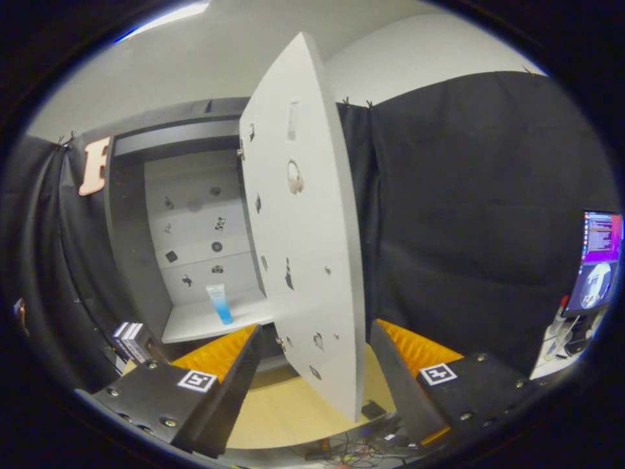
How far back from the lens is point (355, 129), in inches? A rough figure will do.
Around 44 in.
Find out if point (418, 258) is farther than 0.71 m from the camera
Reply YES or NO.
YES
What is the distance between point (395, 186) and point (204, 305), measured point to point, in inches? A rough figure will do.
~44 in
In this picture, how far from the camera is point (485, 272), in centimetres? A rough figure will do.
The depth is 68 cm.
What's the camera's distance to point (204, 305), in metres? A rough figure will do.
About 0.64 m.
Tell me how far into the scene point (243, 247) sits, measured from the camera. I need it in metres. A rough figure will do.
Roughly 0.77 m from the viewpoint.
